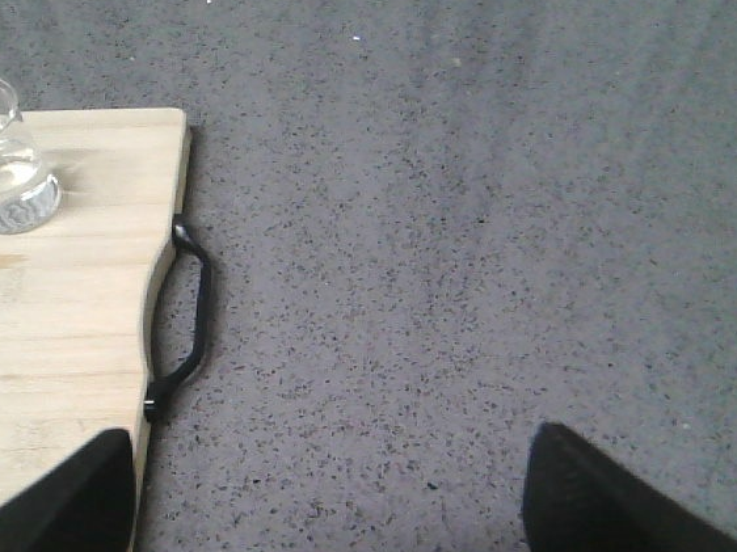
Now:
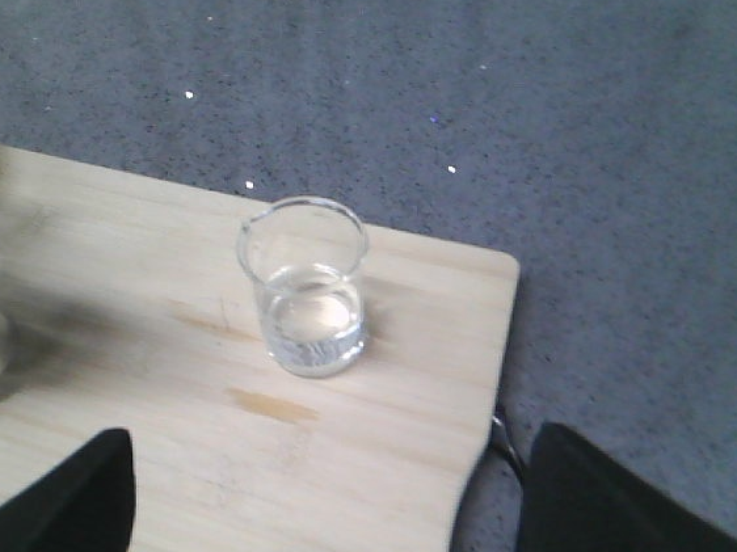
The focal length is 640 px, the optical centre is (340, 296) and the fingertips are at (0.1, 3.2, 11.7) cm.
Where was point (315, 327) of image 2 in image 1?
[4, 188]
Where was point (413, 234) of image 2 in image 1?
[95, 108]
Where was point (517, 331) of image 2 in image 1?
[197, 166]
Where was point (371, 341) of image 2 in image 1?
[67, 195]
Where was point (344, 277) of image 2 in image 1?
[13, 140]
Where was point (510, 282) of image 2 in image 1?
[179, 127]
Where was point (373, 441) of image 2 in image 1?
[76, 262]
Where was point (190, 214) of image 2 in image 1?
out of view
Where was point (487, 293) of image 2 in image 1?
[160, 139]
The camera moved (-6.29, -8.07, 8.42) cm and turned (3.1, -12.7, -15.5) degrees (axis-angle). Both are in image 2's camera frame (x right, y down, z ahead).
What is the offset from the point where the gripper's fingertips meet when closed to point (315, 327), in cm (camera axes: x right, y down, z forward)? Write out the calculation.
In image 1: (4, 188)
Lens distortion: small
With the camera's turn undone = (4, 188) rotated by (-3.1, 12.7, 15.5) degrees = (201, 170)
Parallax in y = 170 - 327 = -157 px
Pixels from centre = 170 - 296 = -126 px
Depth = (focal length * move down - pixels from centre * move ahead) / parallax = (640 * (-8.07) - (-126) * 8.42) / (-157) = (-5164.8 - (-1060.92)) / (-157) = -4103.88 / (-157) = 26.1 cm
Right of the camera = (x - centre x) * depth / focal length = (315 - 340) * 26.1 / 640 = -1.0 cm
Down from the camera = (y - centre y) * depth / focal length = (327 - 296) * 26.1 / 640 = 1.3 cm
From the fingertips = (right, down, depth) - fingertips = (-1.0, 1.3, 26.1) - (0.1, 3.2, 11.7) = (-1.1, -1.9, 14.4) cm
Between the fingers? no
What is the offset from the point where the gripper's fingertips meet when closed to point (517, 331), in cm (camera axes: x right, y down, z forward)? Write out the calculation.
In image 1: (197, 166)
Lens distortion: small
With the camera's turn undone = (197, 166) rotated by (-3.1, 12.7, 15.5) degrees = (374, 190)
Parallax in x = 374 - 517 = -143 px
Pixels from centre = 374 - 340 = 34 px
Depth = (focal length * move right - pixels from centre * move ahead) / parallax = (640 * (-6.29) - 34 * 8.42) / (-143) = (-4025.6 - 286.28) / (-143) = -4311.88 / (-143) = 30.2 cm
Right of the camera = (x - centre x) * depth / focal length = (517 - 340) * 30.2 / 640 = 8.4 cm
Down from the camera = (y - centre y) * depth / focal length = (331 - 296) * 30.2 / 640 = 1.7 cm
From the fingertips = (right, down, depth) - fingertips = (8.4, 1.7, 30.2) - (0.1, 3.2, 11.7) = (8.3, -1.5, 18.5) cm
Between the fingers? no
